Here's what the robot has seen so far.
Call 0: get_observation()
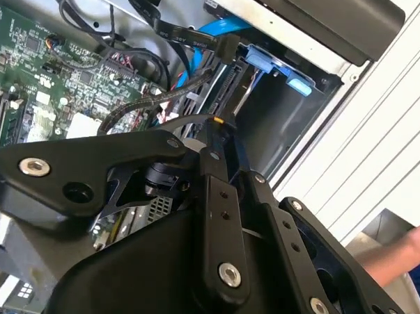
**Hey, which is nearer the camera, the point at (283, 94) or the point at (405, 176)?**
The point at (283, 94) is in front.

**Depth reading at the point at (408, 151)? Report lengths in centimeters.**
The camera is 38.4 centimeters from the point at (408, 151).

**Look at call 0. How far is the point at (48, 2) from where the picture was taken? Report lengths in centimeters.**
Looks like 27.3 centimeters.

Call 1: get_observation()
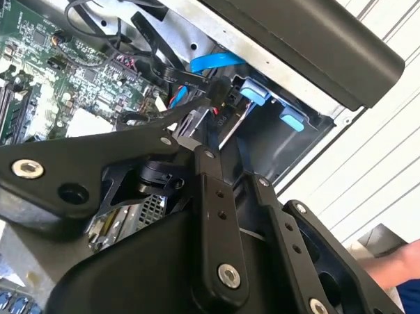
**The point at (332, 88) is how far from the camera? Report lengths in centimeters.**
Its depth is about 15.2 centimeters.

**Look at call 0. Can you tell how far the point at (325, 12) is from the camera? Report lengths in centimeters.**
14.4 centimeters or so.

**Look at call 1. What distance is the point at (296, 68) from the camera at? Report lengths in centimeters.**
It's 14.6 centimeters away.

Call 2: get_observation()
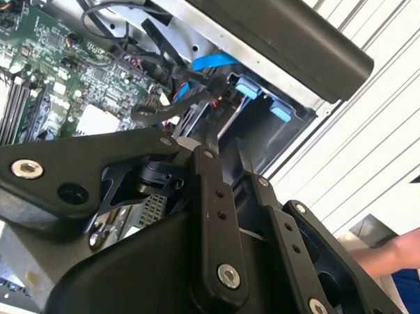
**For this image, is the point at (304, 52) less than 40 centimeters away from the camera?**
Yes

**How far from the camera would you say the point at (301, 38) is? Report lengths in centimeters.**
Roughly 16.5 centimeters.

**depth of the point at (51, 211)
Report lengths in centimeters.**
Somewhere near 6.5 centimeters.

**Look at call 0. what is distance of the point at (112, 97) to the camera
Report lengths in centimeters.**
The depth is 31.1 centimeters.

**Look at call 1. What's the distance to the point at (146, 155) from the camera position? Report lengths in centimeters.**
The point at (146, 155) sits about 10.2 centimeters away.

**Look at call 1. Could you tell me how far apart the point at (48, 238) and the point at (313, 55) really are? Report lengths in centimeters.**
Somewhere around 14.0 centimeters.

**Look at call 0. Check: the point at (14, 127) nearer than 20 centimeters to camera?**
No

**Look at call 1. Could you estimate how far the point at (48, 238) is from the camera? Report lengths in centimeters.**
That's 6.6 centimeters.

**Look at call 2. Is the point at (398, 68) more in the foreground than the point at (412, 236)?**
Yes

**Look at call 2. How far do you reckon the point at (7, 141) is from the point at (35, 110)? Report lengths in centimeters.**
~6.4 centimeters

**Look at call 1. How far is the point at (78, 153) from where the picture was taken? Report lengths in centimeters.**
It's 8.1 centimeters away.

